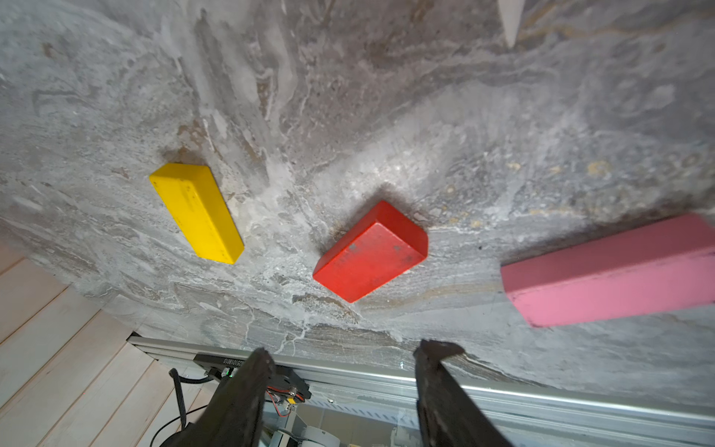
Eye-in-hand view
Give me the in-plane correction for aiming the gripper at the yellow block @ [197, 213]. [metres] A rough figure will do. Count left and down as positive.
(+0.08, -0.03)
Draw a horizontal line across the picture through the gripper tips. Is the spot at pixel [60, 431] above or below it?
below
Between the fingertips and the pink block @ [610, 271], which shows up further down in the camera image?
the fingertips
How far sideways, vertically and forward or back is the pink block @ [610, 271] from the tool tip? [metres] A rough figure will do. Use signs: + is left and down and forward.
(-0.09, -0.03, +0.01)
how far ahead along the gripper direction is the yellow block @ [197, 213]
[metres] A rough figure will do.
0.06
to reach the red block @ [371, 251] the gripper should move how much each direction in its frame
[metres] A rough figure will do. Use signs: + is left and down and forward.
(-0.01, -0.02, +0.03)
